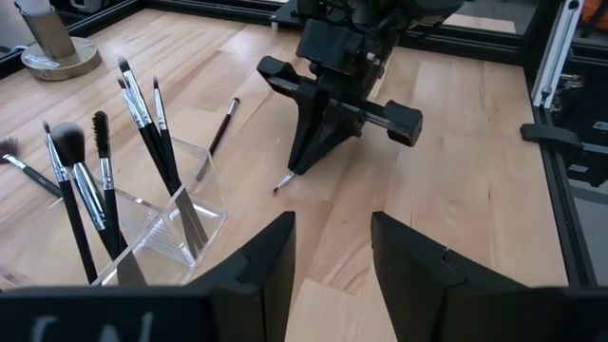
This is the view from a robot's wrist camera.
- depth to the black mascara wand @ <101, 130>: 7.5 inches
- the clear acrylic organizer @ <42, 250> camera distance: 10.2 inches
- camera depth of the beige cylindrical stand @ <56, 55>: 17.5 inches
